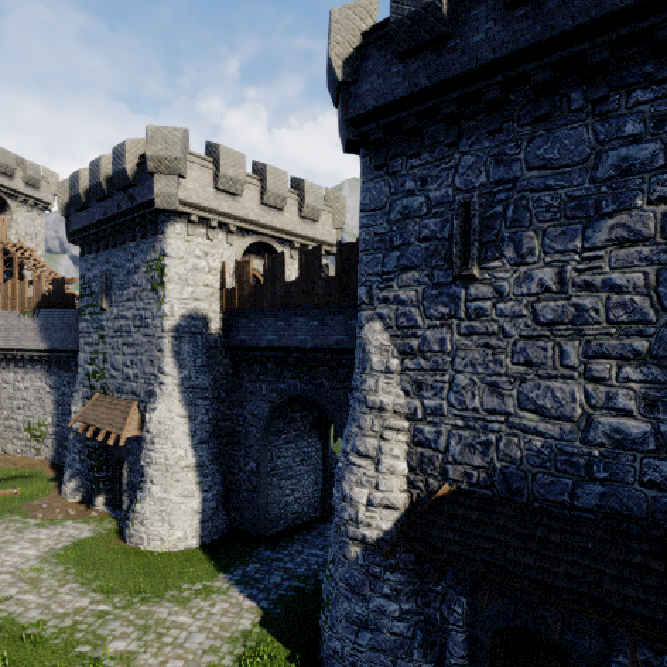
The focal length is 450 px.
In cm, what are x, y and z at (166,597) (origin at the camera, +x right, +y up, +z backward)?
(-557, -881, -1479)

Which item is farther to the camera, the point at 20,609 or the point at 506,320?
the point at 20,609

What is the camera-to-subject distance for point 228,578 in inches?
631

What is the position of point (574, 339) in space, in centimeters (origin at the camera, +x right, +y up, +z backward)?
(466, -14, -862)

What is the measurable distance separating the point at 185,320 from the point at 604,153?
637 inches

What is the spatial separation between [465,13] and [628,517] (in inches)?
420

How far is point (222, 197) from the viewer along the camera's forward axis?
67.4 ft

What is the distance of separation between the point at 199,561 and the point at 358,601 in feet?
29.4

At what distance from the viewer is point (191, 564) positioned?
17.1 metres

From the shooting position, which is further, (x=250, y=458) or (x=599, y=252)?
(x=250, y=458)

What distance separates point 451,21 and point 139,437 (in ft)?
62.6

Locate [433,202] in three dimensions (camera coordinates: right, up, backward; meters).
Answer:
(2.38, 3.08, -10.85)

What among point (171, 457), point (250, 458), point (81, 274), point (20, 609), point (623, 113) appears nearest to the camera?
point (623, 113)

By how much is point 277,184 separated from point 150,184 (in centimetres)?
582

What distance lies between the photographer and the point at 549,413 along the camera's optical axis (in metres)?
8.85

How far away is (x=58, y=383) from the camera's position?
29.9 metres

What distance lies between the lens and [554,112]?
29.9 feet

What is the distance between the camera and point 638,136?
8.12 meters

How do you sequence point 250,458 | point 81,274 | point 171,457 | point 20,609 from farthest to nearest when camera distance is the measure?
point 81,274 > point 250,458 > point 171,457 > point 20,609

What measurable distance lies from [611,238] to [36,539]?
76.7 ft

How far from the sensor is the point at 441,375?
10.5 meters

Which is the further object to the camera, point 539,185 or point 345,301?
point 345,301

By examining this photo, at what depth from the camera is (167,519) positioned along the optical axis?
1836 cm
